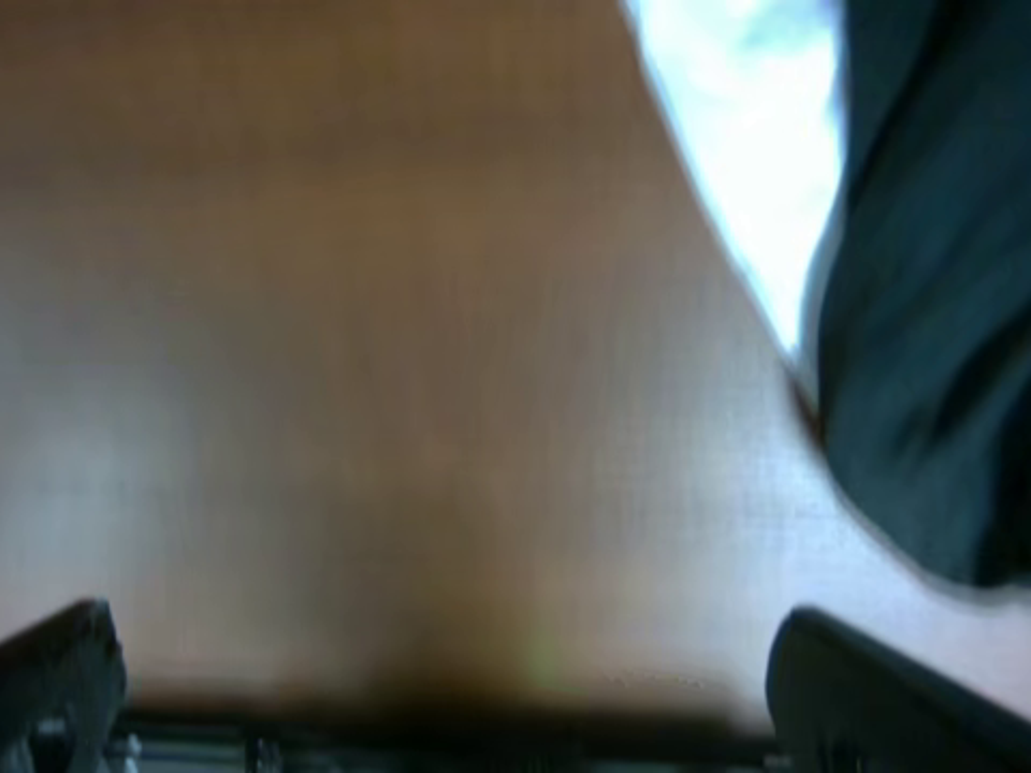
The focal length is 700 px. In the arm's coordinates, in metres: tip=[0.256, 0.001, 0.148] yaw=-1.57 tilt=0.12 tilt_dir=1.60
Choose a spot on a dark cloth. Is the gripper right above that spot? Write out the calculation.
Dark cloth: at (978, 323)
Spot straight below the gripper: (502, 291)
Gap right in the picture ≈ 0.143 m
Gap up in the picture ≈ 0.002 m
Picture right, in the arm's axes = (cos(yaw), sin(yaw)) = (cos(-1.57), sin(-1.57)) = (0.001, -1.000)
Picture up, in the arm's axes = (-sin(yaw), cos(yaw)) = (1.000, 0.001)
Move = gap right × picture right + gap up × picture up = 0.143 × (0.001, -1.000) + 0.002 × (1.000, 0.001) = (0.002, -0.143) m
Target = tip + move = (0.256, 0.001) + (0.002, -0.143) = (0.258, -0.142) m
Distance to move = √(0.002² + (-0.143)²) = 0.143 m
Lined up (within 0.02 m)? 0.143 ≥ 0.02, so no
